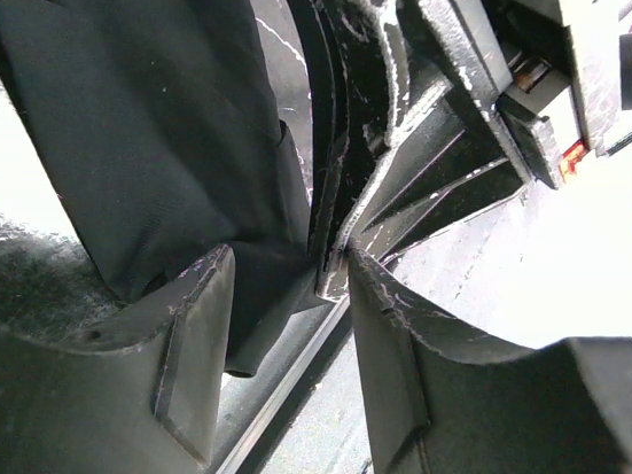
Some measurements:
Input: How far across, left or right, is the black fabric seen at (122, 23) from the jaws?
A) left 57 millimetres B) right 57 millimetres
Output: A
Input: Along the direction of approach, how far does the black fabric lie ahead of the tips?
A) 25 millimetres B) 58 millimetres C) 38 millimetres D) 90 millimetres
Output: B
